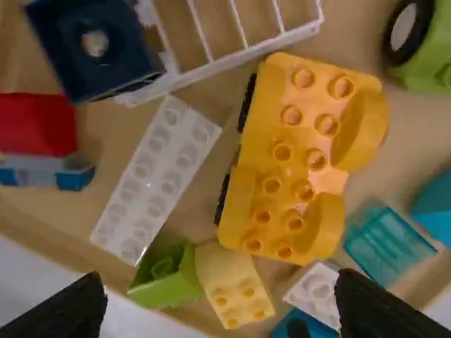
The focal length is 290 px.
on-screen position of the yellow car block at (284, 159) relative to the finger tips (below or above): Above
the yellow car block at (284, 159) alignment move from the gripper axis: Right: 27 millimetres, up: 26 millimetres
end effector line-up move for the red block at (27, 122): Left: 87 millimetres, up: 39 millimetres
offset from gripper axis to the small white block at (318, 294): Right: 58 millimetres, down: 64 millimetres
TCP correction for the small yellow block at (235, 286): Right: 8 millimetres, down: 52 millimetres
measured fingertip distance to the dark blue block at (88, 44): 92 millimetres
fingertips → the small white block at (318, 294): 103 millimetres
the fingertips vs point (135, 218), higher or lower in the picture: Lower
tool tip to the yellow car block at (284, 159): 60 millimetres
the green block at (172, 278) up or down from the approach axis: Down
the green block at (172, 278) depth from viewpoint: 153 millimetres
